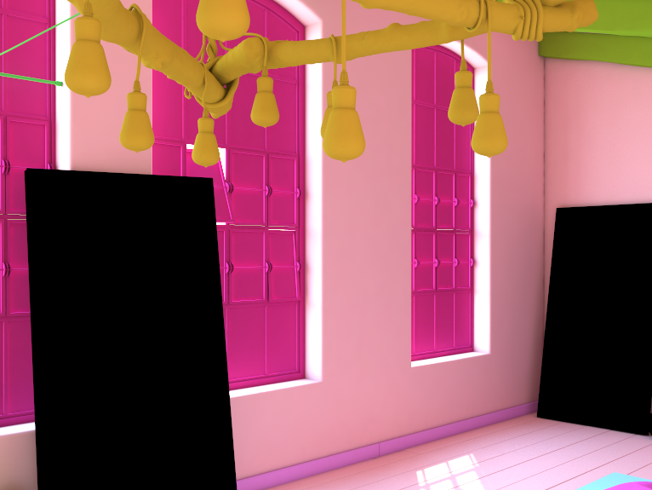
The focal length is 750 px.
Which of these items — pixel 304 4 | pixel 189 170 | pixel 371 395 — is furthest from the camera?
pixel 371 395

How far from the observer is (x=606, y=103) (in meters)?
7.74

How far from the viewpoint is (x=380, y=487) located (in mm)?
5497

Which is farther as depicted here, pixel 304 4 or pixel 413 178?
pixel 413 178

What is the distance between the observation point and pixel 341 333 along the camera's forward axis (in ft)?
19.9

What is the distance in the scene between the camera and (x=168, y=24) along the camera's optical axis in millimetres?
5220

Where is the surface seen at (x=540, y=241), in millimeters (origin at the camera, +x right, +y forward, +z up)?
(2344, 8187, 37)

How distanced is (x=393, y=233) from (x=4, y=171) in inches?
127

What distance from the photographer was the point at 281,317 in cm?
590

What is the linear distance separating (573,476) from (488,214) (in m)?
2.78

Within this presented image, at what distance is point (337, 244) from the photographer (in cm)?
603

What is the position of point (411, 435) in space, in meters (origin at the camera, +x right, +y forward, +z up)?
(0.76, 6.62, -1.68)

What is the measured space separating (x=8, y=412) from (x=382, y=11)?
4251 millimetres

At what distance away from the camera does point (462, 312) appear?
7.56 m

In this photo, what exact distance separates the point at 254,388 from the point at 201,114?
203 centimetres

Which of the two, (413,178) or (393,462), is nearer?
(393,462)

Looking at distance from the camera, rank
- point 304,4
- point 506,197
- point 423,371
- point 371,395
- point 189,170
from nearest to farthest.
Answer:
point 189,170 < point 304,4 < point 371,395 < point 423,371 < point 506,197

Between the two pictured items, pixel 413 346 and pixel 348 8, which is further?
pixel 413 346

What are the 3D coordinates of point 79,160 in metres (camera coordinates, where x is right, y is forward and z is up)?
(-1.47, 4.53, 0.50)

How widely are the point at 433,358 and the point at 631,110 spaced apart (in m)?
3.20

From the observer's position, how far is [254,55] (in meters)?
2.72

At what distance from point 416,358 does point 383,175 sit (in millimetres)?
1794

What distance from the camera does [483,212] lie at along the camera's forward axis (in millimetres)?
7578
